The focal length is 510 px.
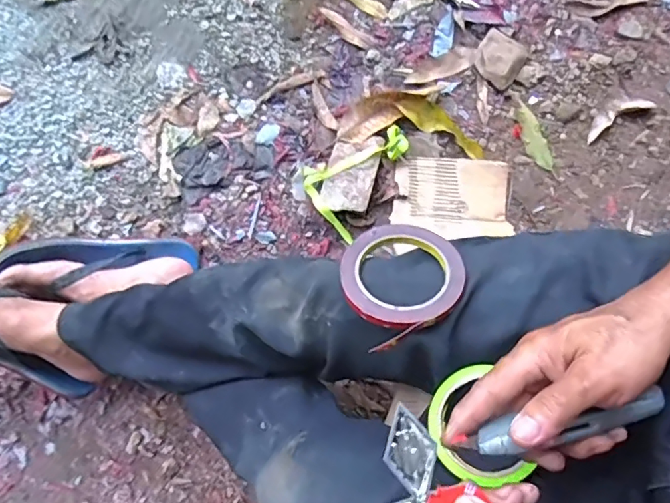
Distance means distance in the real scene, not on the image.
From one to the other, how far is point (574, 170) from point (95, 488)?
82.1 cm

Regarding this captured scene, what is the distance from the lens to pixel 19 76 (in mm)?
874

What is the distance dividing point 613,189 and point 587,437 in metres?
0.546

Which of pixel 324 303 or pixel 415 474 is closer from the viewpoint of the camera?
pixel 415 474

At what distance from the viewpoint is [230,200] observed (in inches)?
31.34

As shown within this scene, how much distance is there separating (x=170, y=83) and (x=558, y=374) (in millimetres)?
748

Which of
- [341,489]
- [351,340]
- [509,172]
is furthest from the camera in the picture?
[509,172]

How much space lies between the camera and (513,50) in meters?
0.779

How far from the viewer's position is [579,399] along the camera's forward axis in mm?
281

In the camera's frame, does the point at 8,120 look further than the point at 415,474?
Yes

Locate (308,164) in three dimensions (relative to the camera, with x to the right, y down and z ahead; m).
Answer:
(-0.039, -0.133, 0.794)

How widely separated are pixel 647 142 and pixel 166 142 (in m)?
0.739

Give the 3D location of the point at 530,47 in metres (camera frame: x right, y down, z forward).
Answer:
(0.316, -0.329, 0.807)

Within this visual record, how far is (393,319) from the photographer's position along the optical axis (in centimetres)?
41.2

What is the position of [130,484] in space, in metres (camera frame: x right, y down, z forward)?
(-0.279, 0.320, 0.734)

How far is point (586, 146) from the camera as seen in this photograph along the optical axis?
2.492 feet

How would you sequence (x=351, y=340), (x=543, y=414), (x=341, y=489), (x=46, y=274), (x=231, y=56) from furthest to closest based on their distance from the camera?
1. (x=231, y=56)
2. (x=46, y=274)
3. (x=351, y=340)
4. (x=341, y=489)
5. (x=543, y=414)

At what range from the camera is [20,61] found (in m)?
0.881

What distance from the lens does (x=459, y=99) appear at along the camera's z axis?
0.799m

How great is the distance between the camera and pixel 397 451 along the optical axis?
30.2 cm

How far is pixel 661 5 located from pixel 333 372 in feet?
2.603

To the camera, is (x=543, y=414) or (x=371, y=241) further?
(x=371, y=241)

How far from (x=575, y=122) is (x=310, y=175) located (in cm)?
41.6
